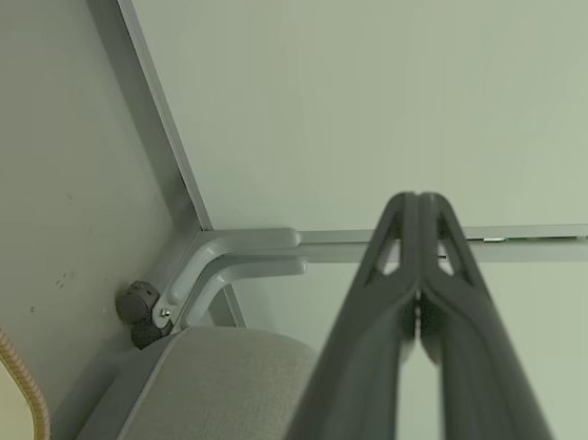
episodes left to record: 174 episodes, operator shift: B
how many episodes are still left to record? 174 episodes
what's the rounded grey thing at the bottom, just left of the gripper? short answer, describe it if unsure a grey padded-looking surface
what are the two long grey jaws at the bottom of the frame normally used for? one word gripping
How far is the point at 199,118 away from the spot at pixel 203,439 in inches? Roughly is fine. 18
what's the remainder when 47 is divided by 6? 5
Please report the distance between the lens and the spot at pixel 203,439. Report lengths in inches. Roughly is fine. 26
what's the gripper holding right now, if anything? nothing
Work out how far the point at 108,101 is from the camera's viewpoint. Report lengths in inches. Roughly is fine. 33
